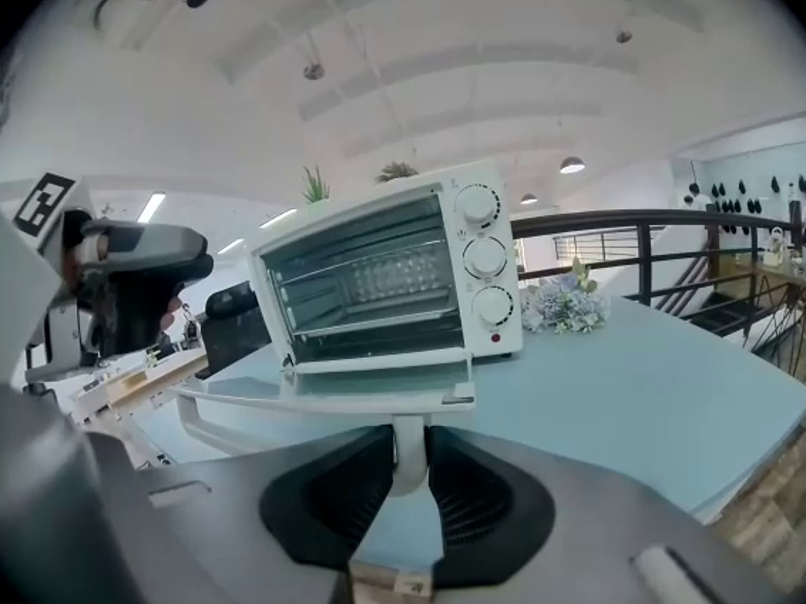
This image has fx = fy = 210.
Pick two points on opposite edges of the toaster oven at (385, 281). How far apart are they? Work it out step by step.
Actual size ≈ 24.6 cm
Endpoints: (369, 195), (402, 366)
Apparent size = √((402 - 369)² + (366 - 195)²) = 174 px
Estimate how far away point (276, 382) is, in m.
0.40
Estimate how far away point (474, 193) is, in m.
0.23
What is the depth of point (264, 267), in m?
0.33
